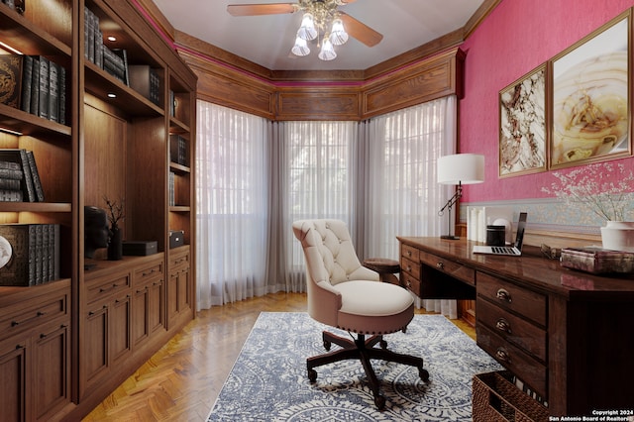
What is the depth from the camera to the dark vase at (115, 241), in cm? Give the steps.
Edge pixels: (115, 226), (114, 260)
Physical size across the line of sight ≈ 24.0 cm
Size in the image = √((115 - 114)² + (260 - 226)²) = 34 px
Focal length ≈ 300 px
Distance from the camera = focal length × physical size / size in the image = 300 × 24.0 / 34 = 211.8 cm
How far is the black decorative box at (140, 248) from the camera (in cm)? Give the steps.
Edge pixels: (122, 248), (158, 248)
Physical size across the line of sight ≈ 27.7 cm
Size in the image = 158 - 122 = 36 px
Distance from the camera = focal length × physical size / size in the image = 300 × 27.7 / 36 = 230.8 cm
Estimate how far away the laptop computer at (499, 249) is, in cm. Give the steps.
Edge pixels: (472, 247), (522, 247)
Physical size across the line of sight ≈ 28.9 cm
Size in the image = 522 - 472 = 50 px
Distance from the camera = focal length × physical size / size in the image = 300 × 28.9 / 50 = 173.4 cm
